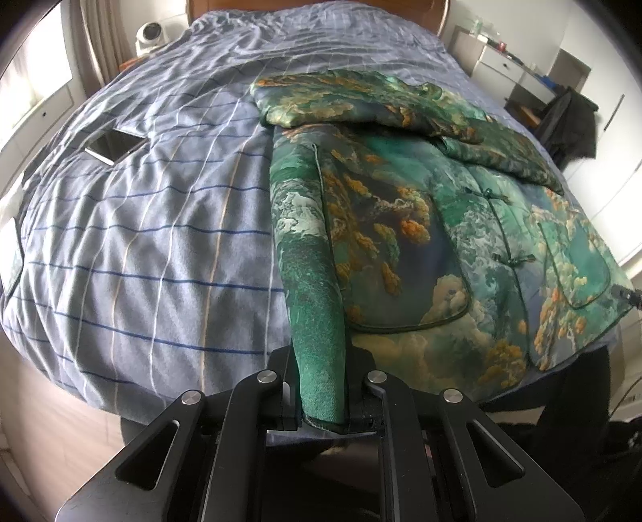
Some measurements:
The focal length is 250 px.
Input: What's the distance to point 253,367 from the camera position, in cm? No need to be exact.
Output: 18
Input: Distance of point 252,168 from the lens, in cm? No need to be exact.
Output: 26
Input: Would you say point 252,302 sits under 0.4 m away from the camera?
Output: yes
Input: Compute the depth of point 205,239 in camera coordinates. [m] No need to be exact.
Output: 0.21
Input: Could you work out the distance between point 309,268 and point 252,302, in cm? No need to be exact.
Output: 11
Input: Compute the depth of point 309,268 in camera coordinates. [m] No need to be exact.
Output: 0.11
